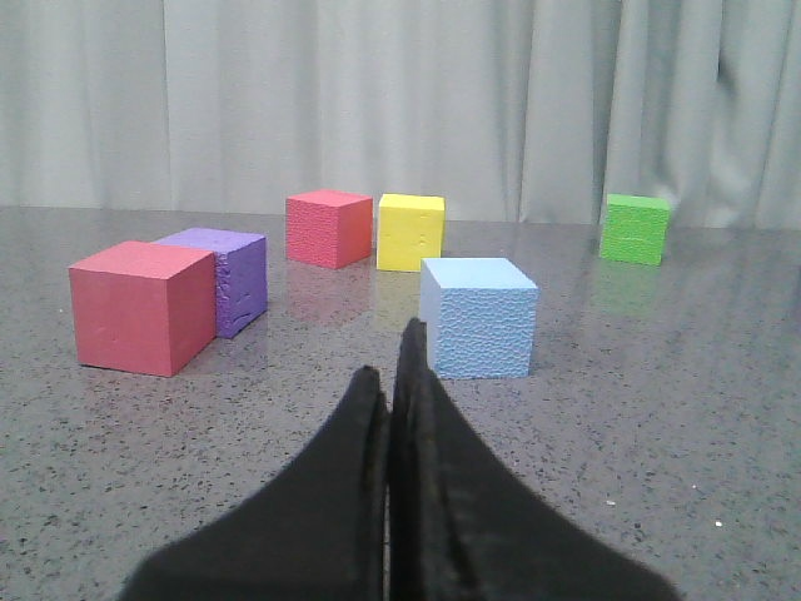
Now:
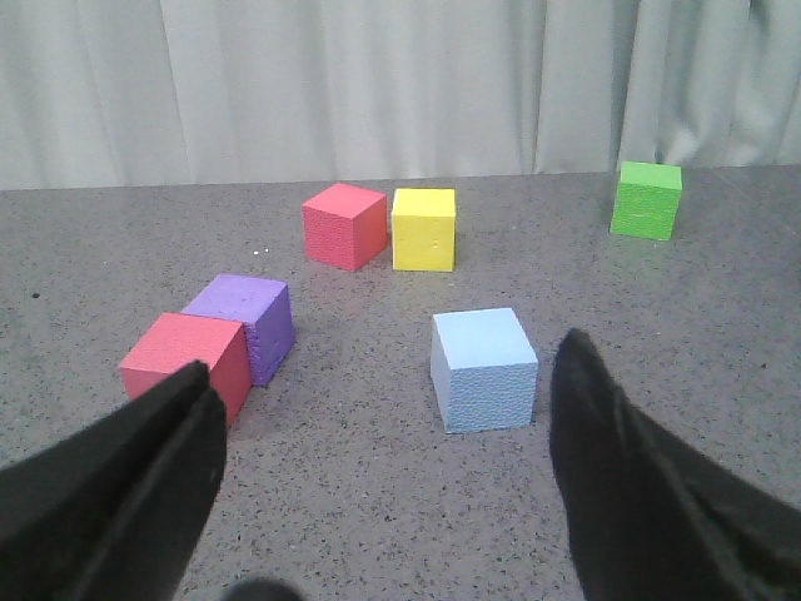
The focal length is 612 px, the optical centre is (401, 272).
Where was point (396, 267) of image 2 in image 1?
[379, 266]
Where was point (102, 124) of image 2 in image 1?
[89, 142]
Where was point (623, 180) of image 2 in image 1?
[613, 203]
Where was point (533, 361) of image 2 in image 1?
[532, 288]
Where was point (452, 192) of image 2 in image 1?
[441, 199]
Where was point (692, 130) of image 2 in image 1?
[672, 189]
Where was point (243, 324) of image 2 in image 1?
[214, 253]
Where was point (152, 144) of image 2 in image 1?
[137, 166]
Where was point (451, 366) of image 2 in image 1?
[442, 285]
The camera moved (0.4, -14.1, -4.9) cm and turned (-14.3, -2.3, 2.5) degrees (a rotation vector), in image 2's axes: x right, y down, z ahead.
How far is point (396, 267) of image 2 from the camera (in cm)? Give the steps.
In image 1: (379, 266)
Lens distortion: small
With the camera's turn undone = (379, 266) rotated by (14.3, 2.3, -2.5) degrees = (400, 110)
Parallax in y = 110 - 267 = -157 px
Pixels from centre = 110 - 272 = -162 px
Depth = (focal length · move down - pixels from centre · move ahead) / parallax = (612 · (-14.1) - (-162) · (-4.9)) / (-157) = (-8629.2 - 793.8) / (-157) = -9423 / (-157) = 60.0 cm
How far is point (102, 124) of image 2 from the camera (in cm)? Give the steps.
In image 1: (89, 142)
Lens distortion: small
With the camera's turn undone = (89, 142) rotated by (14.3, 2.3, -2.5) degrees = (85, -11)
Parallax in y = -11 - 124 = -135 px
Pixels from centre = -11 - 272 = -283 px
Depth = (focal length · move down - pixels from centre · move ahead) / parallax = (612 · (-14.1) - (-283) · (-4.9)) / (-135) = (-8629.2 - 1386.7) / (-135) = -10015.9 / (-135) = 74.2 cm
